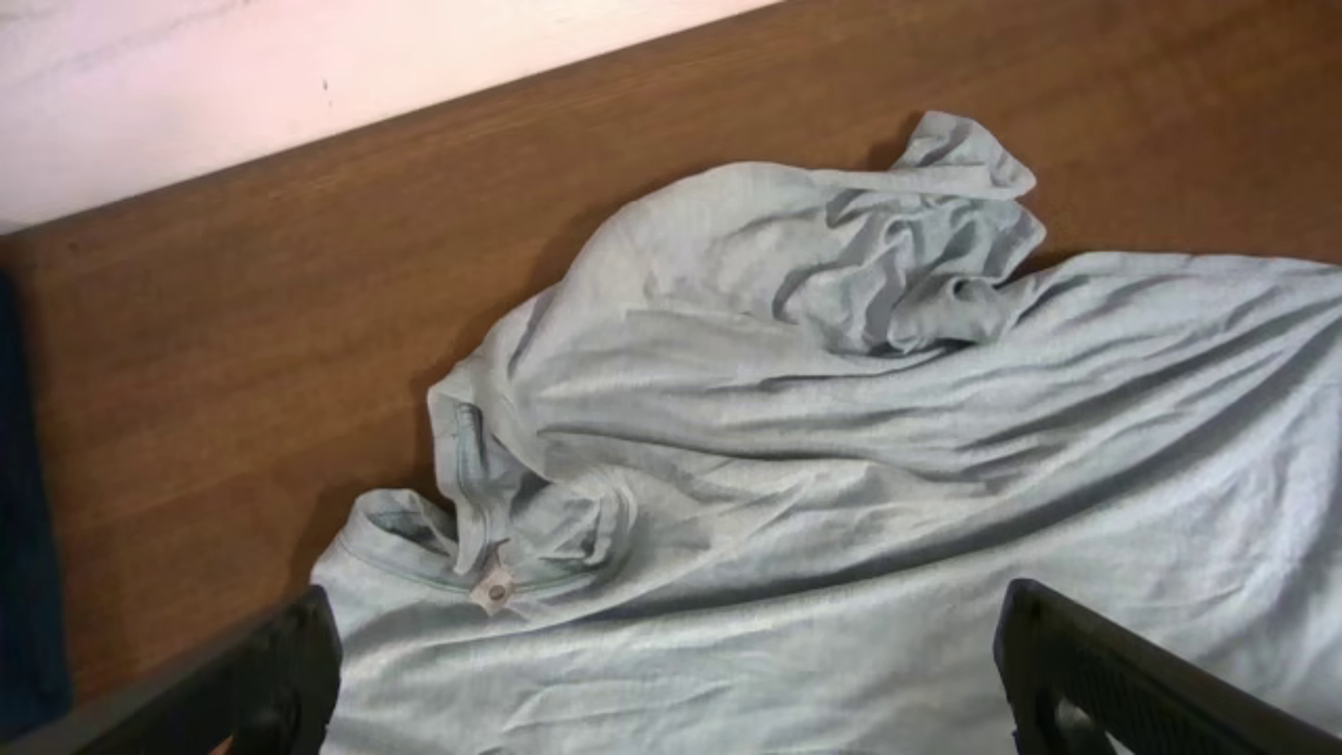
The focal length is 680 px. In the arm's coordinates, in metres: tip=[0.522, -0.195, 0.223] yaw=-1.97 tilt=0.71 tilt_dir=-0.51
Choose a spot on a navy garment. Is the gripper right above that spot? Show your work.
Navy garment: pixel (34, 674)
Spot straight below the gripper: (625, 570)
Error right in the picture ≈ -0.235 m
Error up in the picture ≈ -0.040 m
Picture right, in the arm's axes = (cos(yaw), sin(yaw)) = (cos(-1.97), sin(-1.97)) = (-0.389, -0.921)
Picture up, in the arm's axes = (-sin(yaw), cos(yaw)) = (0.921, -0.389)
Move = error right * picture right + error up * picture up = -0.235 * (-0.389, -0.921) + (-0.040) * (0.921, -0.389) = (0.055, 0.232) m
New position = tip + move = (0.522, -0.195) + (0.055, 0.232) = (0.577, 0.037) m
Length of the move = sqrt(0.055^2 + 0.232^2) = 0.238 m
Lined up (within 0.02 m)? 0.238 >= 0.02, so no
